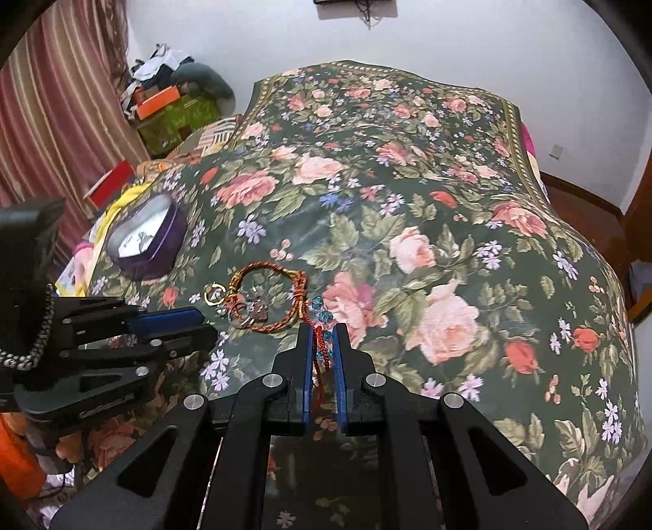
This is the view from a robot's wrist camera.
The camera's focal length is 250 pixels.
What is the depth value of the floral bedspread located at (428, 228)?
In this image, the depth of the floral bedspread located at (428, 228) is roughly 172mm.
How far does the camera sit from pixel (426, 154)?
The distance from the camera to pixel (426, 154) is 357mm.
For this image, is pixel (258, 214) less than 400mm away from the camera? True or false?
True.
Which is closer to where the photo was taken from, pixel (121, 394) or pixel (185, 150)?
Of pixel (121, 394) and pixel (185, 150), the shallower in depth is pixel (121, 394).
